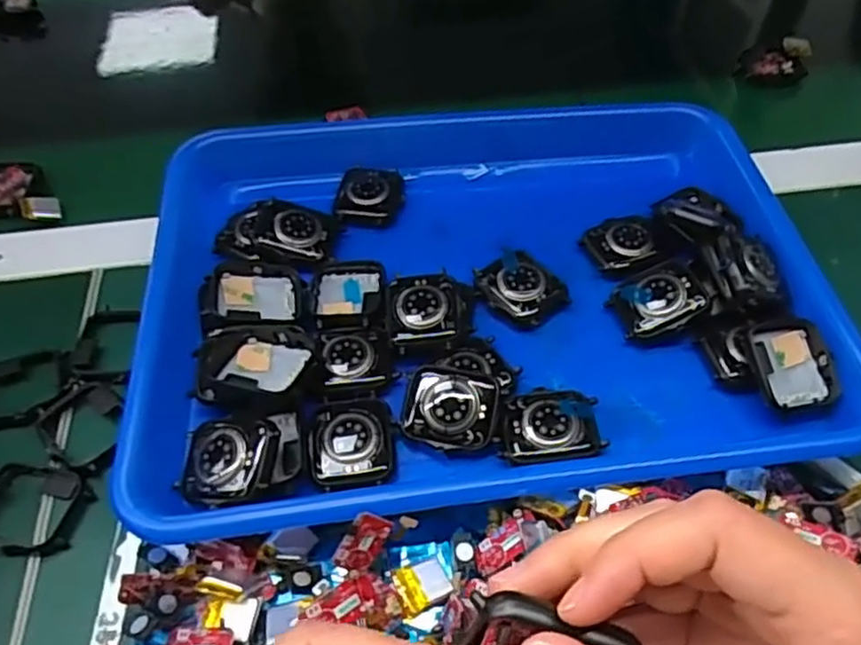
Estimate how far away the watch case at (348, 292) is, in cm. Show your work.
Edges: (312, 297), (384, 297)
True span ≈ 3.7 cm
Span in pixels = 384 - 312 = 72 px
Focal length ≈ 710 px
Distance = focal length · true span / span in pixels = 710 · 3.7 / 72 = 36.5 cm
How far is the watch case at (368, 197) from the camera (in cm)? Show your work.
Edges: (334, 198), (404, 197)
True span ≈ 4.0 cm
Span in pixels = √((404 - 334)² + (198 - 197)²) = 70 px
Distance = focal length · true span / span in pixels = 710 · 4.0 / 70 = 40.6 cm
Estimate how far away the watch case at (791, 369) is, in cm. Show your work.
Edges: (777, 319), (804, 409)
True span ≈ 4.3 cm
Span in pixels = √((804 - 777)² + (409 - 319)²) = 94 px
Distance = focal length · true span / span in pixels = 710 · 4.3 / 94 = 32.5 cm
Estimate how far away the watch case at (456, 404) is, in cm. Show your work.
Edges: (402, 409), (498, 409)
True span ≈ 4.3 cm
Span in pixels = 498 - 402 = 96 px
Distance = focal length · true span / span in pixels = 710 · 4.3 / 96 = 31.8 cm
